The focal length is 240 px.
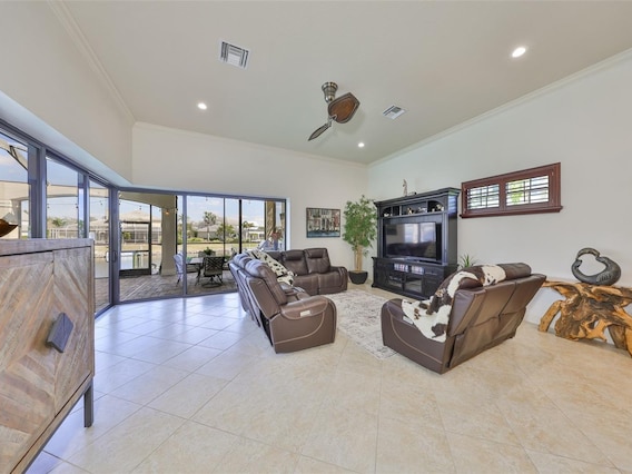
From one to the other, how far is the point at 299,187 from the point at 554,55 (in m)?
4.84

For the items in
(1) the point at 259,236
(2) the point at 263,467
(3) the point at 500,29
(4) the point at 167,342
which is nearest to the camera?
(2) the point at 263,467

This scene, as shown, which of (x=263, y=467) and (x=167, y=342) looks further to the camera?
(x=167, y=342)

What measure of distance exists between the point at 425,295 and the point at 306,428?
3644 mm

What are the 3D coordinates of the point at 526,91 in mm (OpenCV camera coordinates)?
(3077, -2107, 3252)

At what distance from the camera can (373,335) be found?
3088mm

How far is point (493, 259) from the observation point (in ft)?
12.8

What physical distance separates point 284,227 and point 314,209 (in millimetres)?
926

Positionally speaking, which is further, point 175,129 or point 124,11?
point 175,129

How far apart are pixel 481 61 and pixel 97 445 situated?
498 cm

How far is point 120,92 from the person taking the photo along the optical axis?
3582 millimetres

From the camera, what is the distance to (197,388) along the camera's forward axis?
7.09ft

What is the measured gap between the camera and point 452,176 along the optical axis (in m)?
4.57

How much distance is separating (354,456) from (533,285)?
91.2 inches

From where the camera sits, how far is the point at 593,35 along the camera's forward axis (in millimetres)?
2309

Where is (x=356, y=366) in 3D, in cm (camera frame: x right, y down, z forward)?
(43, 133, 240)

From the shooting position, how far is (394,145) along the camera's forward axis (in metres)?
5.39

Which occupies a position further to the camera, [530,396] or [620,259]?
[620,259]

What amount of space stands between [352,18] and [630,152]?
138 inches

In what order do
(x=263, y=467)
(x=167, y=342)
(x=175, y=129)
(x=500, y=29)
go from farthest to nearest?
(x=175, y=129), (x=167, y=342), (x=500, y=29), (x=263, y=467)

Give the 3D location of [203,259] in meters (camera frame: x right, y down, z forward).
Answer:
(-2.79, 0.57, 6.14)

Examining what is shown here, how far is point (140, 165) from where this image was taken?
15.3ft

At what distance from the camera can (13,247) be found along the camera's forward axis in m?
1.09
